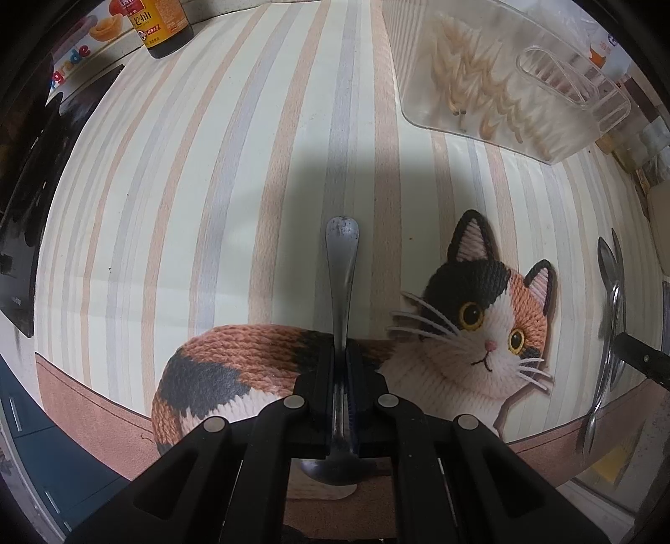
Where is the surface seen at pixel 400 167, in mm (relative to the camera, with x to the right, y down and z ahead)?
(38, -69, 138)

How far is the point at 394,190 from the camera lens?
0.136 metres

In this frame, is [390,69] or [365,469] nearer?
[365,469]

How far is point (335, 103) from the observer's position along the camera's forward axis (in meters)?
0.144

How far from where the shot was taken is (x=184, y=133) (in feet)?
0.469

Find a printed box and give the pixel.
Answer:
(83,51)

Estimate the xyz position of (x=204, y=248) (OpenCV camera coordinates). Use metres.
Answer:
(-0.076, -0.020, 0.133)

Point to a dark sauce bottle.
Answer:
(166, 25)

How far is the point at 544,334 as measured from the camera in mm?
125

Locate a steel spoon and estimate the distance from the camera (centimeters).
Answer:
[341, 268], 12.7 centimeters

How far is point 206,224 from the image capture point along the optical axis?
5.28 inches

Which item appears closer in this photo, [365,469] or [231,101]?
[365,469]

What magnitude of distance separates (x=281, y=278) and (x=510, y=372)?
14.7 centimetres

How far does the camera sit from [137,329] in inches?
4.99

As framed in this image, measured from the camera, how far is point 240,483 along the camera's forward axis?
0.134 ft

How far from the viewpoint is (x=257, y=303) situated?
0.129 meters

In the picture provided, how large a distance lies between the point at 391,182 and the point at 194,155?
0.435ft

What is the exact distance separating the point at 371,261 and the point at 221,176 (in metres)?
0.105

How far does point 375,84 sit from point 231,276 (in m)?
0.169

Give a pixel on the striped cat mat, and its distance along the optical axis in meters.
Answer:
(235, 175), 0.138 meters

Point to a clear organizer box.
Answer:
[502, 76]

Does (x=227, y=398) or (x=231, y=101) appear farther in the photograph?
(x=231, y=101)
